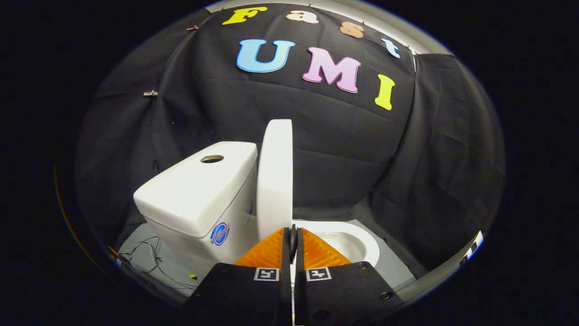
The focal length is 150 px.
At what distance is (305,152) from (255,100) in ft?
1.415

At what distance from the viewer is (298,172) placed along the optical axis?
35.14 inches

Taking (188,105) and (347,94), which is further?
(347,94)

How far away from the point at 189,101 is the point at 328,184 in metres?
1.065

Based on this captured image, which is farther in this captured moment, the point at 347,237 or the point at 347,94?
the point at 347,94

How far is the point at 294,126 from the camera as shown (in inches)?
30.28

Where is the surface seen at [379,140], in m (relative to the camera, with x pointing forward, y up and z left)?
(0.890, 0.227, -0.600)

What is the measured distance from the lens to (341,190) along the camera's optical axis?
1026 millimetres

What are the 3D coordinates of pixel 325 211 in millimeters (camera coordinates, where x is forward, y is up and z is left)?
(1084, -376, -244)

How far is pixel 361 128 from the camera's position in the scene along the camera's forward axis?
83.4cm

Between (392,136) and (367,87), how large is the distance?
17.47 inches

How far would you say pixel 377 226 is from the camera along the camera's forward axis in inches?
39.35

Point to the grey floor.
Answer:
(398, 271)

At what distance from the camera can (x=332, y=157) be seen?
2.906 feet

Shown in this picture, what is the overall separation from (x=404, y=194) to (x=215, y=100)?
56.00 inches

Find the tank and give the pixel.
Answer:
(194, 194)

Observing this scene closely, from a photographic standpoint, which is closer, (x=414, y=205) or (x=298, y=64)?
(x=298, y=64)

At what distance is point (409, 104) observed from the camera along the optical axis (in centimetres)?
79.2

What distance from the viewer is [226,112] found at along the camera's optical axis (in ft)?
2.206
